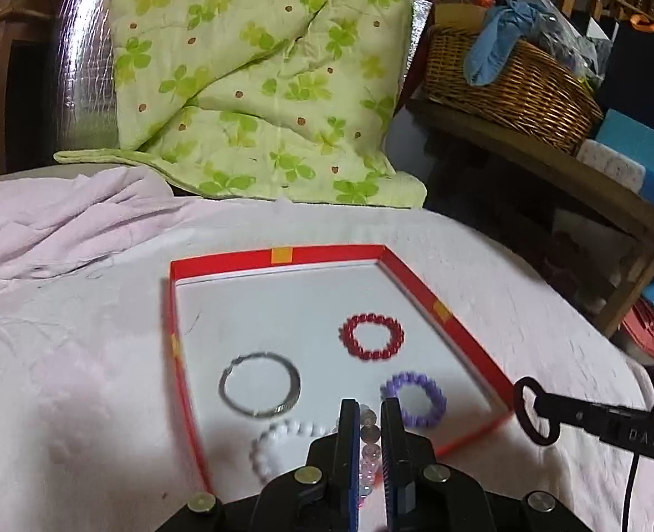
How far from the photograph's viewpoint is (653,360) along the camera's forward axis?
75.9cm

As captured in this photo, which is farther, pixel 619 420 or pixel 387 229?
pixel 387 229

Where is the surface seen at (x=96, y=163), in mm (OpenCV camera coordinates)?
(-425, -204, 504)

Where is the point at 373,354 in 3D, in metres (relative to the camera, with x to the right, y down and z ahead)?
(0.042, 0.080, 0.299)

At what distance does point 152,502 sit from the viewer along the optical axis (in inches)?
6.22

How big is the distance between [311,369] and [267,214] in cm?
34.0

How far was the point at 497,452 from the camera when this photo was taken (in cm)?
22.8

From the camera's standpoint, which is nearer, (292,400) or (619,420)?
(619,420)

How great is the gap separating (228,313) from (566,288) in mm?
882

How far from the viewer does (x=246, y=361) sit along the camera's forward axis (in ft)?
0.886

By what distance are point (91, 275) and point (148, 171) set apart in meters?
0.234

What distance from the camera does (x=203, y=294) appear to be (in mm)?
334

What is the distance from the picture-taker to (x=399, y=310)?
0.371 meters

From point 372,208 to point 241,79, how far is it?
452 mm

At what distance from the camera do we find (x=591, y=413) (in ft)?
0.484

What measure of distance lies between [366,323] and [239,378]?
0.462 feet

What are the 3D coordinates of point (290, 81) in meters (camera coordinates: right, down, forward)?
(-0.103, -0.470, 0.770)

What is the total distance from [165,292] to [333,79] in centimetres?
72.6

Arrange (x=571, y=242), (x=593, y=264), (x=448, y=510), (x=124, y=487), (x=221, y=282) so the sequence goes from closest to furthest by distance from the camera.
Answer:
1. (x=448, y=510)
2. (x=124, y=487)
3. (x=221, y=282)
4. (x=593, y=264)
5. (x=571, y=242)

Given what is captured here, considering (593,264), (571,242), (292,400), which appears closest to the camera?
(292,400)

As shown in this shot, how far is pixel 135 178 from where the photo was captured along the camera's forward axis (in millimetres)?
464

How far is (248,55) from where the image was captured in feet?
2.264
